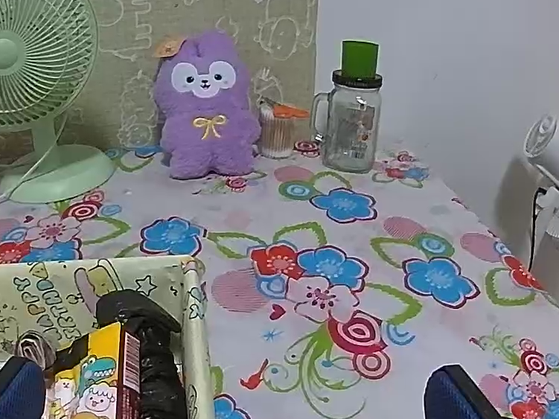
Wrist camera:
[request] If you tore the picture into two strips with a vertical tear separating the green desk fan at <11, 68> from the green lid at <360, 59>, which strip would the green lid at <360, 59> be on, the right or left strip?
[reply] Right.
[request] From which side should air be blown at the green desk fan at <11, 68> to move it away from the photo's middle, left or right?
[reply] Right.
[request] Listing the green lid at <360, 59> and the purple plush toy at <205, 116> by position from left to right, someone accidentally reversed the order. Which ended up last, the purple plush toy at <205, 116> or the green lid at <360, 59>?
[reply] The purple plush toy.
